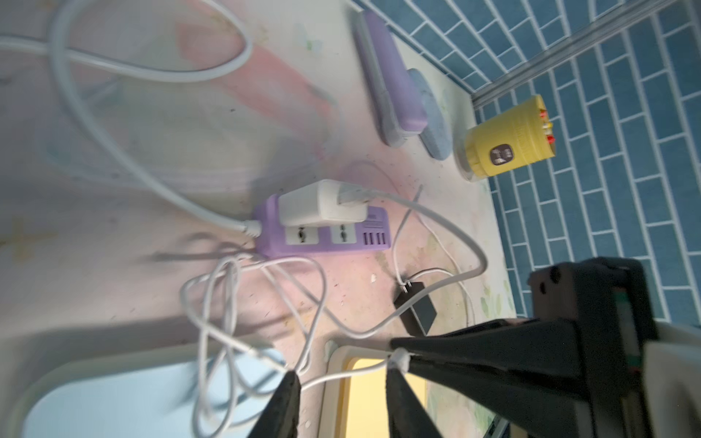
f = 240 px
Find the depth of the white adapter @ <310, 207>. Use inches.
The camera is 6.6 in from the white adapter @ <310, 207>.

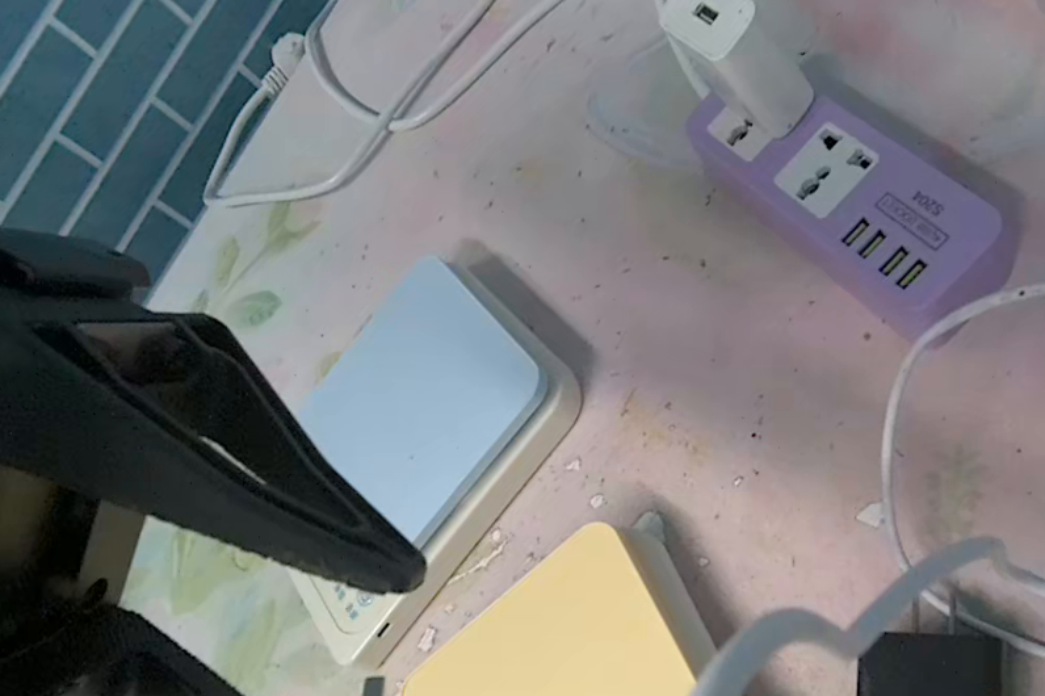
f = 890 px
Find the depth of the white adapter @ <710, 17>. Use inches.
The camera is 14.3 in from the white adapter @ <710, 17>.

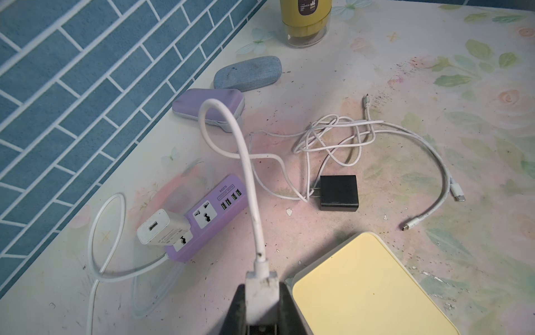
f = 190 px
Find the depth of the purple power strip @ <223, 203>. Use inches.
The camera is 11.9 in from the purple power strip @ <223, 203>.

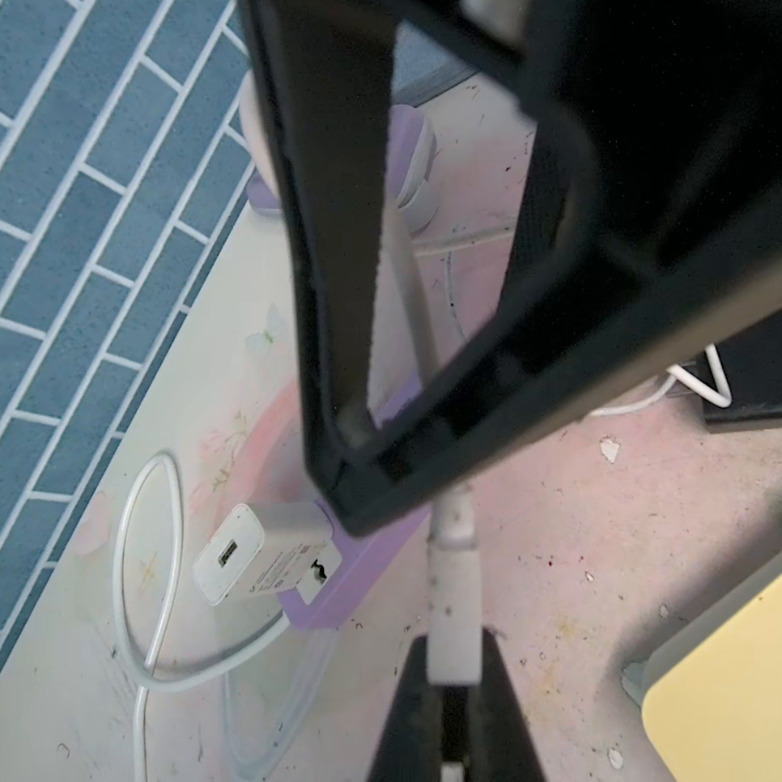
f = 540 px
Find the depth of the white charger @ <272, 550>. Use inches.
The camera is 10.6 in from the white charger @ <272, 550>.

